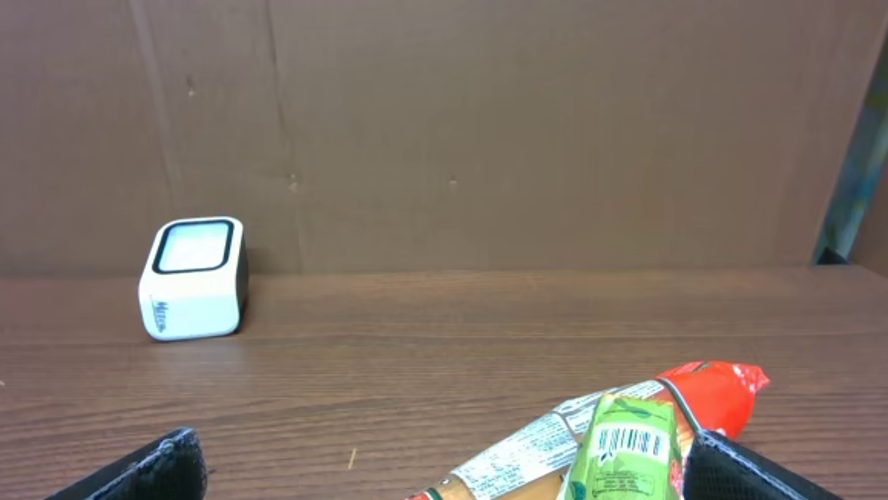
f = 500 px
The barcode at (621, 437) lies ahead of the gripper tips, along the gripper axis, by 114mm.
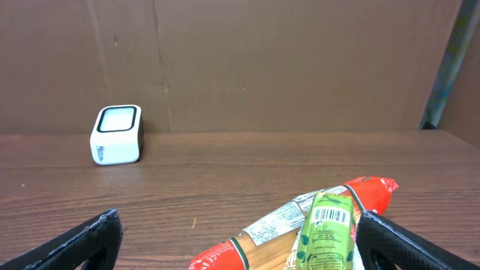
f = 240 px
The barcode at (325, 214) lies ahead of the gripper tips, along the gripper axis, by 114mm.
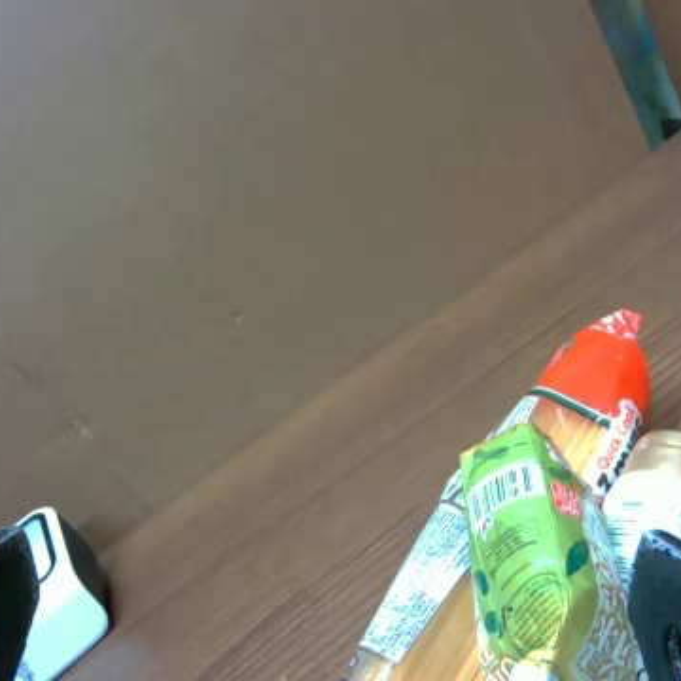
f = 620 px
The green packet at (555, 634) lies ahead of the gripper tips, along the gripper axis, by 61mm.
